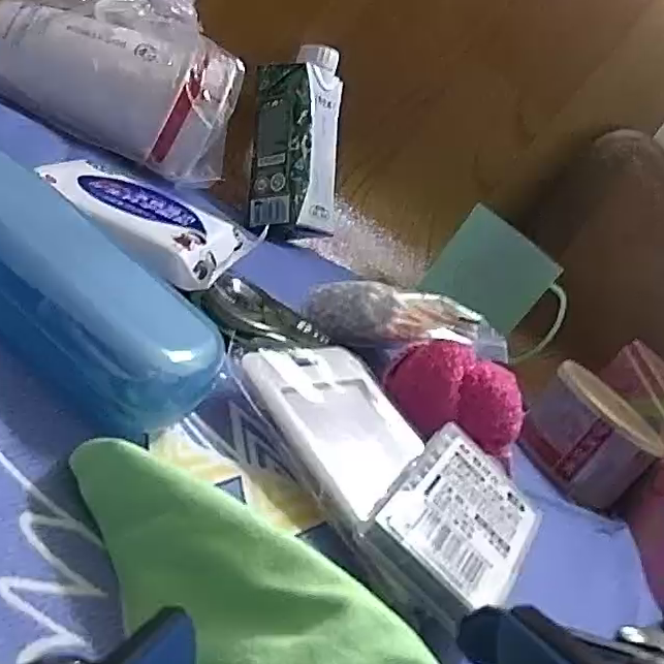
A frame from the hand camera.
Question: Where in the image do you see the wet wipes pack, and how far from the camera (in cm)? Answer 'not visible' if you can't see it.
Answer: (145,215), 29.6 centimetres

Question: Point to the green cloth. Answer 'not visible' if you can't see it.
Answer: (299,643)

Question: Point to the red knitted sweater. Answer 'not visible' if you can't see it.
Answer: not visible

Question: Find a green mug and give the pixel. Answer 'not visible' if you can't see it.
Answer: (496,272)

